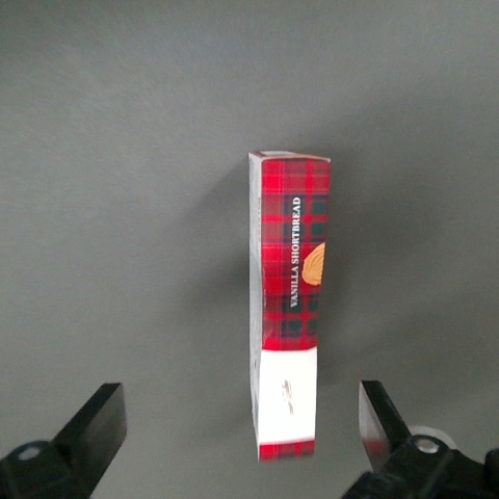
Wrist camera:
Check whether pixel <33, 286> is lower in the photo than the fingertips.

No.

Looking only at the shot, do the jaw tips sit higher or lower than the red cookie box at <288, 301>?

The jaw tips are lower in the shot.

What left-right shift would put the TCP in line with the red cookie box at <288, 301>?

The left/right displacement of the red cookie box at <288, 301> relative to the tool tip is 1.0 inches to the right.

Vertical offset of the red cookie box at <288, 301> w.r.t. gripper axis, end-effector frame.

The gripper's vertical error to the red cookie box at <288, 301>, expressed in its own frame, is 0.3 inches up.

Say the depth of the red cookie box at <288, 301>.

The red cookie box at <288, 301> has a depth from the camera of 10.0 inches.

